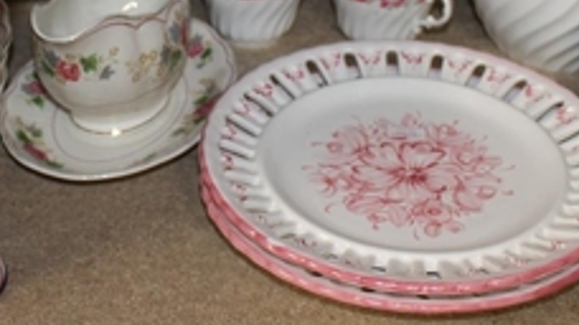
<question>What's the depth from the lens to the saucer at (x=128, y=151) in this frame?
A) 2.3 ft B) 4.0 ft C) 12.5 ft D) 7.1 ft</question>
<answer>B) 4.0 ft</answer>
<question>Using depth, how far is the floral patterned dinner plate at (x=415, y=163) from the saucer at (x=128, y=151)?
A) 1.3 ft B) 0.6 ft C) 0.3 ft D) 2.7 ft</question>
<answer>B) 0.6 ft</answer>
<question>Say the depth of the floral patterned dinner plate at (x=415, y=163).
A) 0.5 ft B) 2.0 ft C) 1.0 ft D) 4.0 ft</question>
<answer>D) 4.0 ft</answer>
